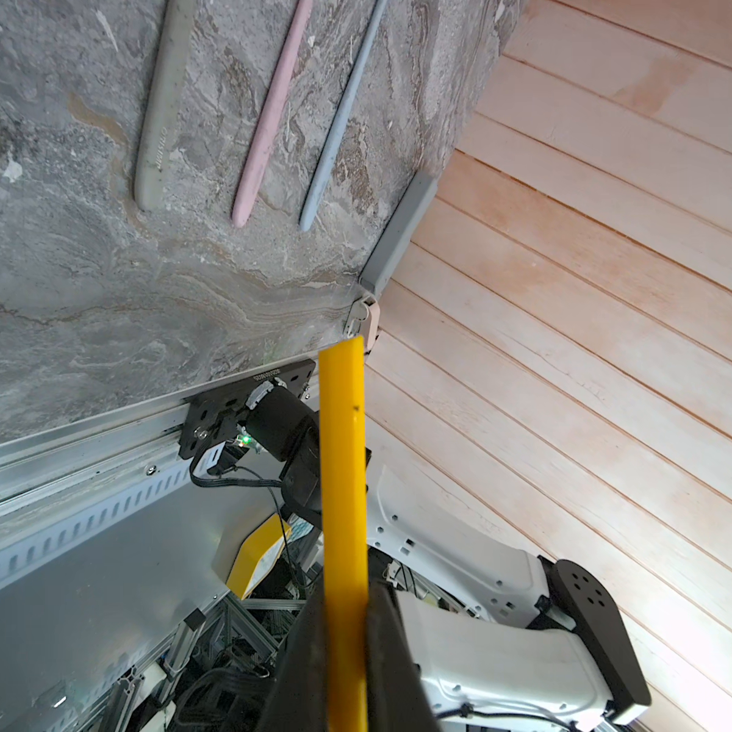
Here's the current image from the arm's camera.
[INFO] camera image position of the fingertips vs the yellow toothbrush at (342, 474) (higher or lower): lower
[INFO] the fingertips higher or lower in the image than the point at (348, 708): higher
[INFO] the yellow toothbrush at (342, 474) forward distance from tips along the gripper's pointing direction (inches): 0.2
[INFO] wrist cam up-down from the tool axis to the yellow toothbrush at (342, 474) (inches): up: 1.2
